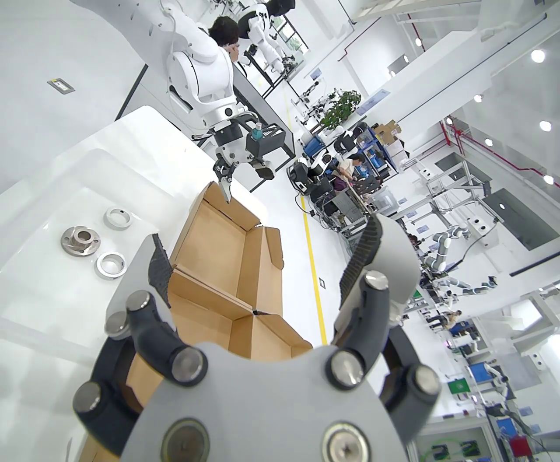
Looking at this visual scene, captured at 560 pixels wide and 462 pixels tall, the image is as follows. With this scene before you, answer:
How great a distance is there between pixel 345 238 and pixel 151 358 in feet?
16.08

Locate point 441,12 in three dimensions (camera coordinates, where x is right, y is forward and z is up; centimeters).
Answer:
(381.2, 412.8, 471.6)

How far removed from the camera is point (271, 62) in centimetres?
185.7

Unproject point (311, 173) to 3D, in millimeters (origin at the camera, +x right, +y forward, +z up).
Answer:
(732, 3953, 932)

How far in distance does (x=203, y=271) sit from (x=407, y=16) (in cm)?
854.8

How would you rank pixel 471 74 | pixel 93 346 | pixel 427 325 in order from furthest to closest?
pixel 427 325
pixel 471 74
pixel 93 346

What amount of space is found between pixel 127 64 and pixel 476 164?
794.0 centimetres

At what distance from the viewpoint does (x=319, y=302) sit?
2342 mm

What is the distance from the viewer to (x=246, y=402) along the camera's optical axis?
51 mm

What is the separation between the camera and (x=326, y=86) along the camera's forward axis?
634.5 cm

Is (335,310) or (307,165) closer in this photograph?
(335,310)

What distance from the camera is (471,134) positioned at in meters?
5.71

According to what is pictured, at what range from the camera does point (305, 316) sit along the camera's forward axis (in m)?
1.99

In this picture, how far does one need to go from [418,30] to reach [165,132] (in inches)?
324.14

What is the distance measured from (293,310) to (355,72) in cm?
721.4

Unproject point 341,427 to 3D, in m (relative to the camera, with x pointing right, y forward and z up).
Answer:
(0.016, 0.047, -0.048)

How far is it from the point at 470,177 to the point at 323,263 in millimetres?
3045

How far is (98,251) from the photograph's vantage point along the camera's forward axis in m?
0.37

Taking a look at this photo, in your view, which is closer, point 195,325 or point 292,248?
point 195,325

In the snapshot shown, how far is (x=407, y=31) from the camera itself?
18.275 feet

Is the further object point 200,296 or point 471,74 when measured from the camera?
point 471,74

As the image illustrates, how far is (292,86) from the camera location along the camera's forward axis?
635.5cm

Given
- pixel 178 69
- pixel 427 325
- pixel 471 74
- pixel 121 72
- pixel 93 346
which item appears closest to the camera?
pixel 93 346
